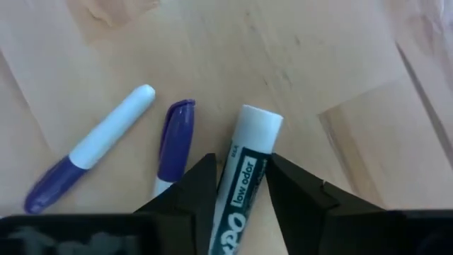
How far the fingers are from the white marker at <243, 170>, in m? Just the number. 0.015
